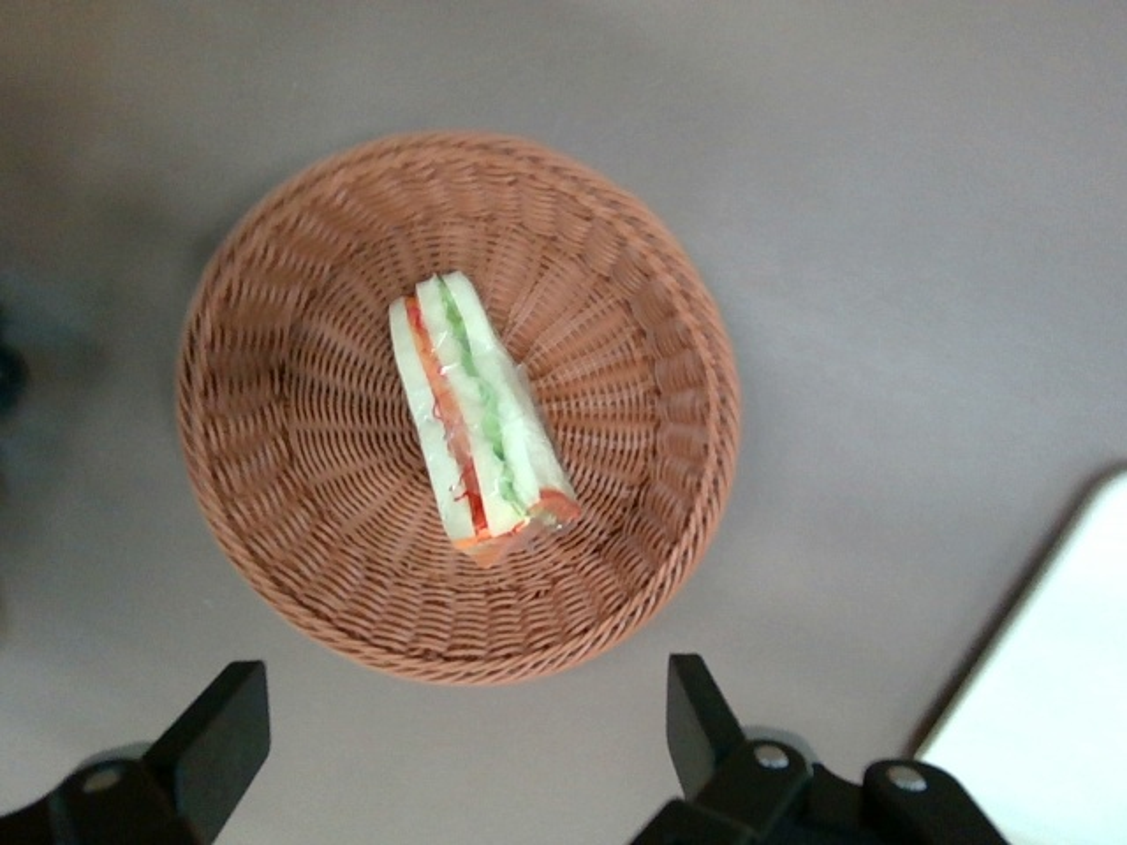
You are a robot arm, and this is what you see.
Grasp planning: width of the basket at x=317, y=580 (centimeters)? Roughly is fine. 29 centimeters
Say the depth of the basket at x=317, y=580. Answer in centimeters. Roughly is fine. 40 centimeters
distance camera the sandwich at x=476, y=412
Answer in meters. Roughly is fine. 0.31 meters
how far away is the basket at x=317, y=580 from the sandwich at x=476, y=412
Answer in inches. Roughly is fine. 6 inches
